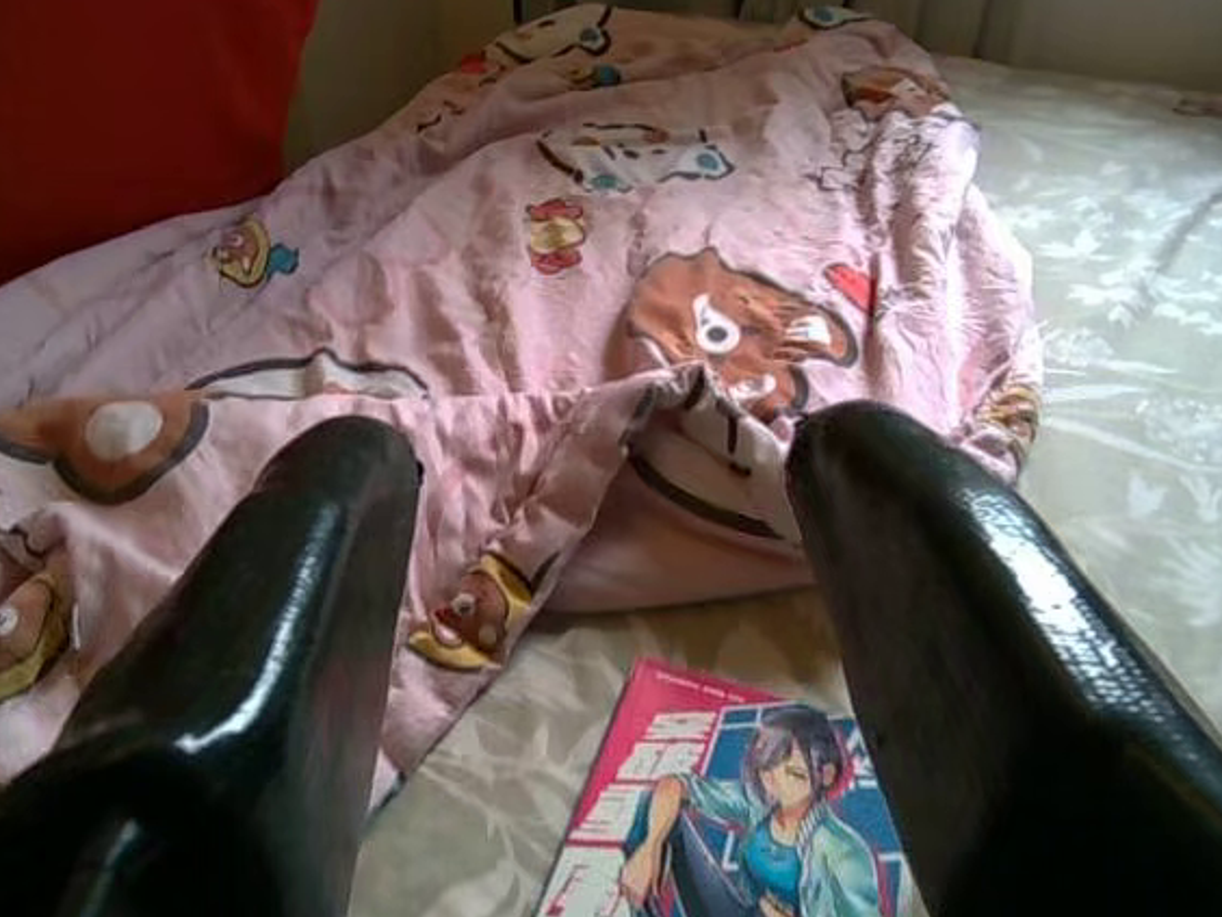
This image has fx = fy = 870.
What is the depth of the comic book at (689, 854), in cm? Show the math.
Real size ≈ 15.1 cm
Opposite edges: (571, 822), (903, 914)
Size in the image = sqrt((903 - 571)^2 + (914 - 822)^2) = 345 px
Depth = focal length * real size / size in the image = 870 * 15.1 / 345 = 38.1 cm
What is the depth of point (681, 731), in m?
0.44
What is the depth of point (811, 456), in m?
0.10
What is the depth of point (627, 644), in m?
0.48
